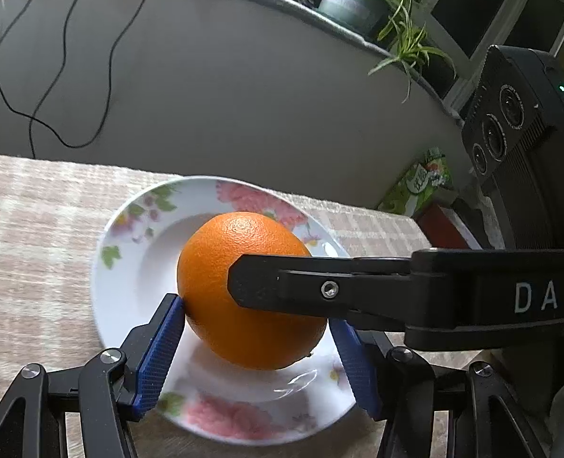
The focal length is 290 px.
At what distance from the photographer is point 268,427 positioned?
111 mm

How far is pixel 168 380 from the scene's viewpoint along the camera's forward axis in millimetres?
111

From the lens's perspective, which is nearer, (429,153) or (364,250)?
(364,250)

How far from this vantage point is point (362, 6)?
0.444 metres

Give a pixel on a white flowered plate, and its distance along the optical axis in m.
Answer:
(126, 249), 0.141 m

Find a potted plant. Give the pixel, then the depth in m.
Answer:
[351,3], 0.445 m

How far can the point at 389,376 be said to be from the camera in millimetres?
73

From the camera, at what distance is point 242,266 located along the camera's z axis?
9.6 centimetres

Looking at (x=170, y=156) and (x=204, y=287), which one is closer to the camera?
(x=204, y=287)

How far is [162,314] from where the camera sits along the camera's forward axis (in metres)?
0.099

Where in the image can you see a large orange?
[226,267]

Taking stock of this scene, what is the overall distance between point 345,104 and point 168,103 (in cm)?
36.2

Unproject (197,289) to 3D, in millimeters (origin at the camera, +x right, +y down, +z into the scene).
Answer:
(-34, 24, 112)

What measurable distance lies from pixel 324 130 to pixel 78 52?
50.7 centimetres

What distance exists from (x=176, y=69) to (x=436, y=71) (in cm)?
172.8

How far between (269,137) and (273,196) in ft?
1.280

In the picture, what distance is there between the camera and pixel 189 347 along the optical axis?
0.142 meters

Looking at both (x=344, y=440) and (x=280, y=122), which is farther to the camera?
(x=280, y=122)

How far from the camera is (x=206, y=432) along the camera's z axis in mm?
94

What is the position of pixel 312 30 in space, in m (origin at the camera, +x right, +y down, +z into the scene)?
(0.061, -0.347, 0.424)
